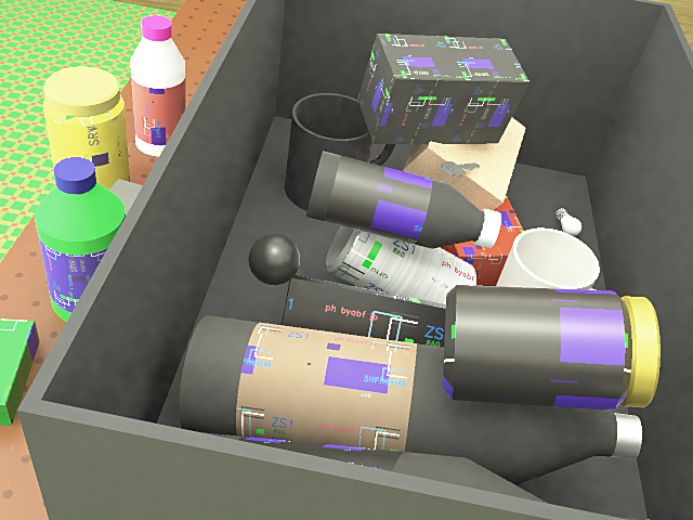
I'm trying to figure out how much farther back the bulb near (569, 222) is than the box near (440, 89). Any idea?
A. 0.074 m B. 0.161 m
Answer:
B
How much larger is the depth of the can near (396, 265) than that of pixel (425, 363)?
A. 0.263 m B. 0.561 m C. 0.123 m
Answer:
C
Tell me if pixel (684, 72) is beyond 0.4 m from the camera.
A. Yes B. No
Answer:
A
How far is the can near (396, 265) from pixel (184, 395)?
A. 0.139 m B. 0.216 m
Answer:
B
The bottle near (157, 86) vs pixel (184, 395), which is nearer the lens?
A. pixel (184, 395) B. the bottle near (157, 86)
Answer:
A
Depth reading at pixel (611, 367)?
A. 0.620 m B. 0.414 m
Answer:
B
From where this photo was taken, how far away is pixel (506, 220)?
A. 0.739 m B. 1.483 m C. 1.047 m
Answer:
A
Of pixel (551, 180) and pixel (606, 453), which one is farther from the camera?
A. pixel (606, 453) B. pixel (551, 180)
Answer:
B
